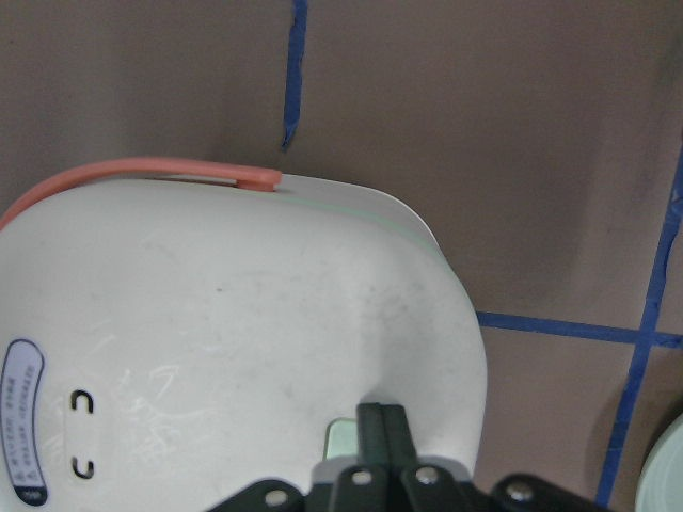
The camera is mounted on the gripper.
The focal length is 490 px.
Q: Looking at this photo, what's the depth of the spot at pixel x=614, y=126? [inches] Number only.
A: 11.5
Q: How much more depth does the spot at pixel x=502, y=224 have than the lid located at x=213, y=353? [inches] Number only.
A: 6.6
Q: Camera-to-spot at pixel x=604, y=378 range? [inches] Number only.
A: 12.9
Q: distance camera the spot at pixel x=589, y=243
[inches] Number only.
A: 12.2
